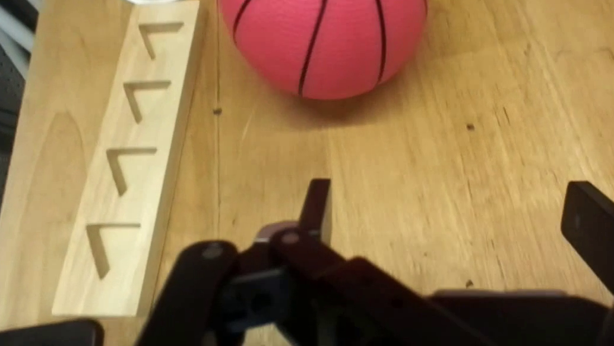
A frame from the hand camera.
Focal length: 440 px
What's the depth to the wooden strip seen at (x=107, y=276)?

about 0.254 meters

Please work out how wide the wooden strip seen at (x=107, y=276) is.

about 0.057 meters

